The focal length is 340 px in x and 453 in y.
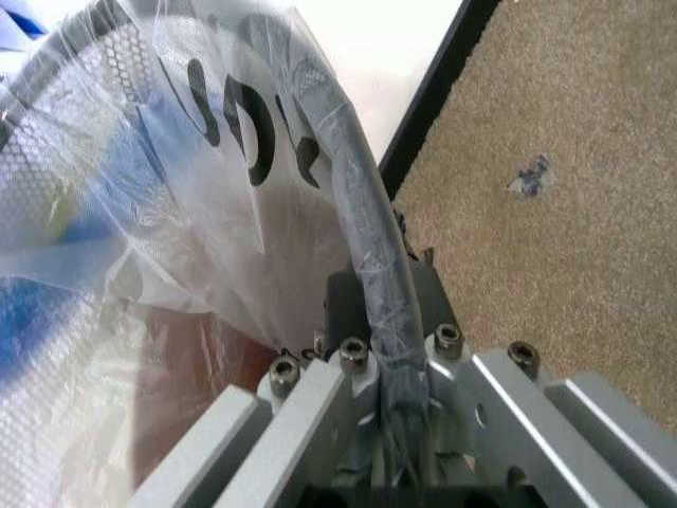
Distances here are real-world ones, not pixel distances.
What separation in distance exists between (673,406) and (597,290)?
85mm

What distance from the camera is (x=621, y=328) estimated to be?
0.299 meters

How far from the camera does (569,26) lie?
0.377 metres

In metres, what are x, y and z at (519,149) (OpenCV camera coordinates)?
(0.213, -0.093, 0.394)

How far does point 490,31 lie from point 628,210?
24.1 cm

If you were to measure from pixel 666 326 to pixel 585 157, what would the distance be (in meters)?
0.137

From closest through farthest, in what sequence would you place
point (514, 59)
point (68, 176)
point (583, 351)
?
1. point (68, 176)
2. point (583, 351)
3. point (514, 59)

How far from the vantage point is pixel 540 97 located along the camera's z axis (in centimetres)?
38.8

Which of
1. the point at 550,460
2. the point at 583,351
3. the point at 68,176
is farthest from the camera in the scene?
the point at 583,351

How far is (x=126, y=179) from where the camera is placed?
0.508ft

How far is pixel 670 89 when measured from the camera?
30.5 cm

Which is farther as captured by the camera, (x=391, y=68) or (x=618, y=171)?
(x=391, y=68)

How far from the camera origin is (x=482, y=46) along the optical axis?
17.72 inches

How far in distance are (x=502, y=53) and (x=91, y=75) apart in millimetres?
450

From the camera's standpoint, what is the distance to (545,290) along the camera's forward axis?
35.1 centimetres

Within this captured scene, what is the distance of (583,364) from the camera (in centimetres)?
31.6

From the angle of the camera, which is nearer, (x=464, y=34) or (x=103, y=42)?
(x=103, y=42)

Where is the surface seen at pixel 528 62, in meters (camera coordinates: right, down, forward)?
(0.229, -0.173, 0.404)

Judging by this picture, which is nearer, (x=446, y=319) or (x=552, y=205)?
(x=446, y=319)

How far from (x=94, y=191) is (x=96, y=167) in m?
0.010

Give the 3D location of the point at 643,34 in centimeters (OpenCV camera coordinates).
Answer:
(29.7, -16.0, 32.7)

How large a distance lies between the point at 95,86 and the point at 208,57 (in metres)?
0.053

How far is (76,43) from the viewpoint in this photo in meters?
0.122
